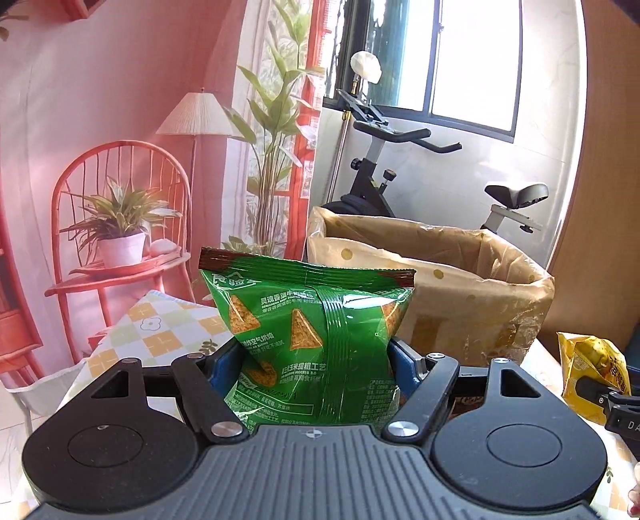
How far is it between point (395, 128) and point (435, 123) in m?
0.202

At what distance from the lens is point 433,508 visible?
0.036 meters

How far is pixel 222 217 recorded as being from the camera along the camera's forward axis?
0.881 metres

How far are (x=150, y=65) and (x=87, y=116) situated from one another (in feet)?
0.641

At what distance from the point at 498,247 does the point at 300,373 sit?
40.4 cm

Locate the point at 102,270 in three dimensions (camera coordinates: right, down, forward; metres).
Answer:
(-0.558, -0.001, 0.642)

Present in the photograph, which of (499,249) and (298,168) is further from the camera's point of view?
(298,168)

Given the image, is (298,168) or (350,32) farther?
(350,32)

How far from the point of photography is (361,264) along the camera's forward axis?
0.863 feet

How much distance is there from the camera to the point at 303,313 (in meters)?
0.122

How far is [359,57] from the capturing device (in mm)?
1343

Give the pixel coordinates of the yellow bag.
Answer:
(592, 368)

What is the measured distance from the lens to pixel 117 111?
1.686ft

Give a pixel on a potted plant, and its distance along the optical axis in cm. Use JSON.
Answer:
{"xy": [116, 236], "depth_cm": 64.2}

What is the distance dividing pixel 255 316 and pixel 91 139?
69.5cm

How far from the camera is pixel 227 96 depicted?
0.711 m

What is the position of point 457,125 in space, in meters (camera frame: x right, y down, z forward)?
(0.681, -0.693, 1.186)

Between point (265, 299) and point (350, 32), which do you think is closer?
point (265, 299)

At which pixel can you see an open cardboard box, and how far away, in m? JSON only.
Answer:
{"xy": [440, 288], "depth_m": 0.261}

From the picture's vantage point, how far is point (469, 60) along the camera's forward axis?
107.8 centimetres
